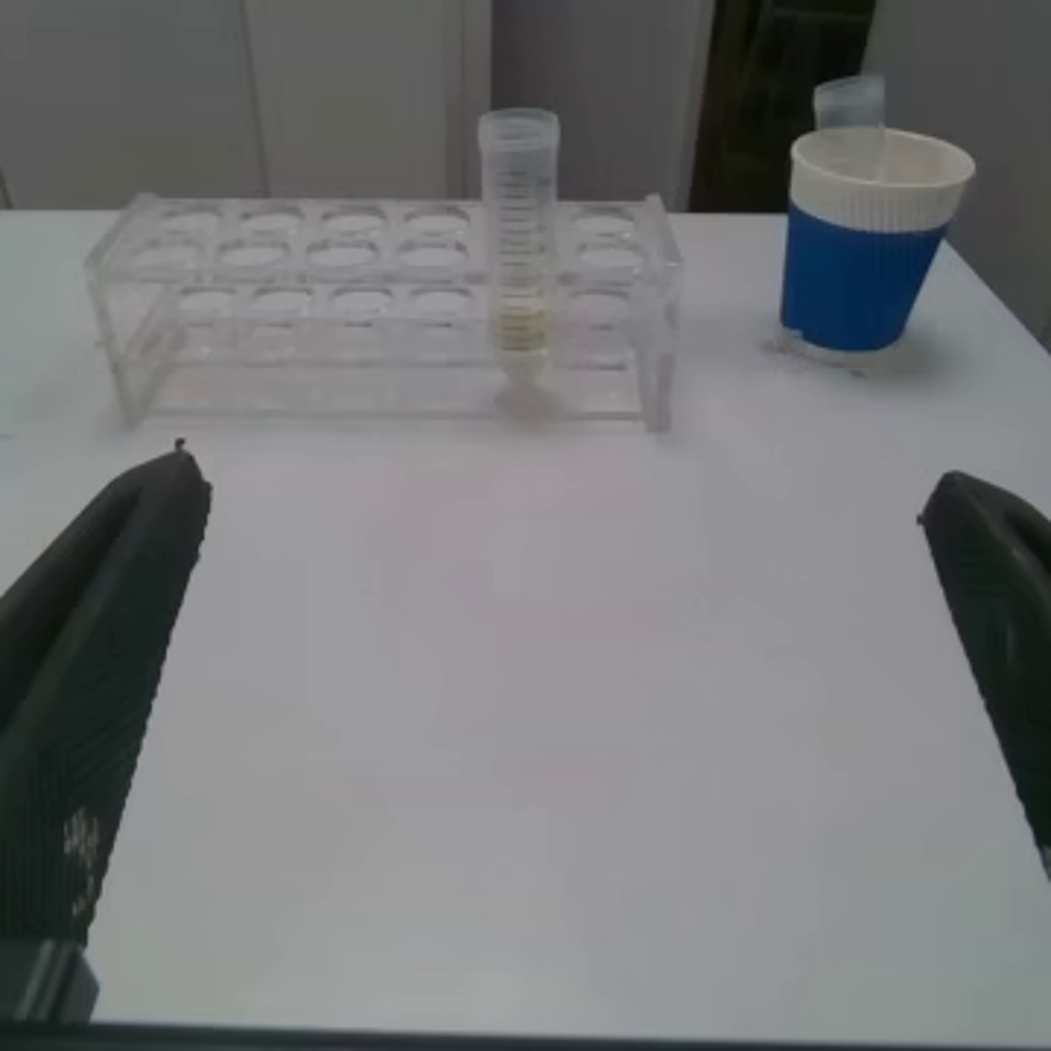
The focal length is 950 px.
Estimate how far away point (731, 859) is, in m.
0.256
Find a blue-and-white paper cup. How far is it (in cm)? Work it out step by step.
Position in the image: (853, 194)
Opposite edges: (869, 361), (885, 128)
Apparent size = sqrt((885 - 869)^2 + (361 - 128)^2) = 234 px
Physical size: about 10.6 cm
Distance from the camera = focal length * physical size / apparent size = 950 * 10.6 / 234 = 43.0 cm
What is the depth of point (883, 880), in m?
0.252
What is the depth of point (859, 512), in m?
0.368
